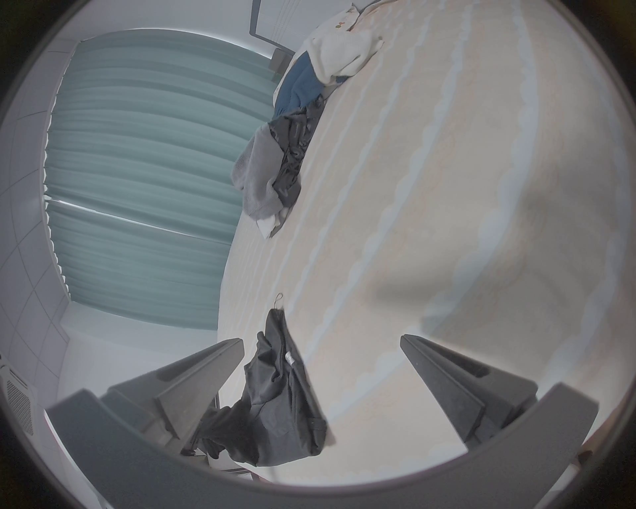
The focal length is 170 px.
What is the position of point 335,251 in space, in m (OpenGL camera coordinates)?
(0.020, 0.004, -0.191)

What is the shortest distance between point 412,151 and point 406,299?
0.408 feet

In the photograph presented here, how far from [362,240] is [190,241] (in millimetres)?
1880

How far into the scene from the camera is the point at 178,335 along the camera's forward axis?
1918 mm

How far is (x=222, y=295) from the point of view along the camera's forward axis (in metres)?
1.282

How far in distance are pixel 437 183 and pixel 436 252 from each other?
0.051m

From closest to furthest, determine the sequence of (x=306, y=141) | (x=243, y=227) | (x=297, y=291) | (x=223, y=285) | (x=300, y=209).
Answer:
(x=297, y=291) < (x=300, y=209) < (x=306, y=141) < (x=243, y=227) < (x=223, y=285)

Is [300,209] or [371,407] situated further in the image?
[300,209]

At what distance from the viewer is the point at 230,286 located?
2.892 feet

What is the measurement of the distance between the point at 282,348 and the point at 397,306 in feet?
0.621

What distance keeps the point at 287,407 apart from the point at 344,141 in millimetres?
383

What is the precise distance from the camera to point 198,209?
136.0 centimetres

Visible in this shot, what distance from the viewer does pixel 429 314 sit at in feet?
0.314

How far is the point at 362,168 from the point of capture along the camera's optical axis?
6.98 inches

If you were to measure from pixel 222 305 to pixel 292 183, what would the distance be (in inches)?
45.94

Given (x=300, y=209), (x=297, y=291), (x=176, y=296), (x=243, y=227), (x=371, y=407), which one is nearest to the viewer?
(x=371, y=407)

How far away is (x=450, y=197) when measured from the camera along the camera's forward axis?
0.096m

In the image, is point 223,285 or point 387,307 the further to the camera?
point 223,285

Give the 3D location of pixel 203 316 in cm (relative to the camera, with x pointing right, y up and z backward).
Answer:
(-161.9, -87.3, -207.8)

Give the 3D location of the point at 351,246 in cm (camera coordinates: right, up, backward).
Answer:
(3.4, 0.8, -17.0)

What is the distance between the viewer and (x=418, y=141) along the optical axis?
0.395ft

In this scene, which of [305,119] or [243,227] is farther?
[243,227]

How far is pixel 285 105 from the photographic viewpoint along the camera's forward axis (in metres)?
0.328
